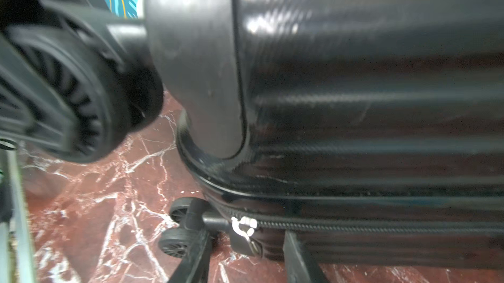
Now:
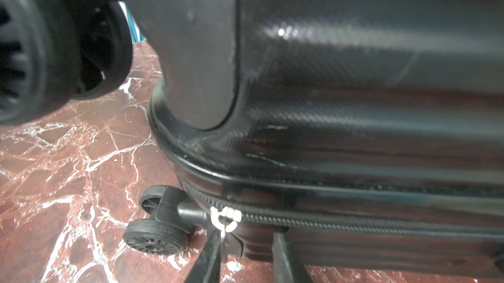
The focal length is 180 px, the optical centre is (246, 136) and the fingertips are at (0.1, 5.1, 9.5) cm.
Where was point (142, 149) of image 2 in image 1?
[169, 153]
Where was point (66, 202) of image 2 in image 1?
[113, 197]
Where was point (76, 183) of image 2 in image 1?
[119, 182]
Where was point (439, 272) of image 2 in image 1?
[453, 266]
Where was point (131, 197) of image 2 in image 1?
[162, 192]
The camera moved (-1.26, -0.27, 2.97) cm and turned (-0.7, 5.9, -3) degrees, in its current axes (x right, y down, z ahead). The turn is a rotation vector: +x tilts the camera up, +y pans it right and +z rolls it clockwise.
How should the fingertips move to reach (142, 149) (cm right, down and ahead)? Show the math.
Same point in image 1: (169, 153)
Lens distortion: small
Without the rotation = (169, 153) rotated by (0.7, -5.9, 3) degrees = (145, 147)
Shift in x = 145 - 142 = 3 px, too small to triangulate
Estimated depth ≈ 26.5 cm
Right of the camera = (x - centre x) · depth / focal length = (142 - 246) · 26.5 / 180 = -15.3 cm
Down from the camera = (y - centre y) · depth / focal length = (149 - 136) · 26.5 / 180 = 1.9 cm
Offset = (right, down, depth) - fingertips = (-15.3, 1.9, 26.5) - (0.1, 5.1, 9.5) = (-15.4, -3.2, 17.0) cm
Would closing now pinch that exact spot? no
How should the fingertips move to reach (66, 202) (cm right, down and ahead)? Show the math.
Same point in image 1: (113, 197)
Lens distortion: small
Without the rotation = (113, 197) rotated by (0.7, -5.9, 3) degrees = (79, 192)
Shift in x = 79 - 66 = 13 px
Pixels from centre = 79 - 246 = -167 px
Depth = (focal length · move right - pixels from centre · move ahead) / shift = (180 · (-1.26) - (-167) · 2.97) / 13 = (-226.8 - (-495.99)) / 13 = 269.19 / 13 = 20.7 cm
Right of the camera ≈ -20.8 cm
Down from the camera ≈ 7.2 cm
Offset = (right, down, depth) - fingertips = (-20.8, 7.2, 20.7) - (0.1, 5.1, 9.5) = (-20.9, 2.1, 11.2) cm
Would closing now pinch that exact spot? no
